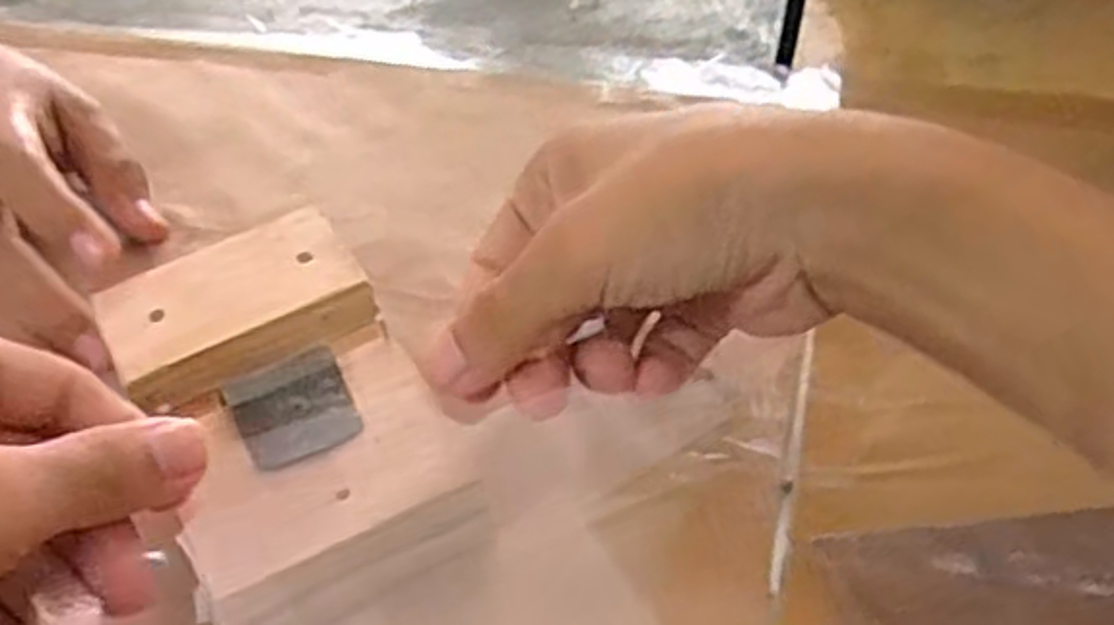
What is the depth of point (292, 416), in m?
0.316
